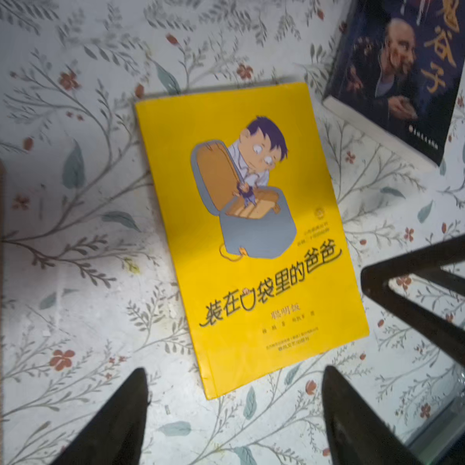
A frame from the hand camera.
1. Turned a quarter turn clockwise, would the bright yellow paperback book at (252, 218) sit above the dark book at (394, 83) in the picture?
yes
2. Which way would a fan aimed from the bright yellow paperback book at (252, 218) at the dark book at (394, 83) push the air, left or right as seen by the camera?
right
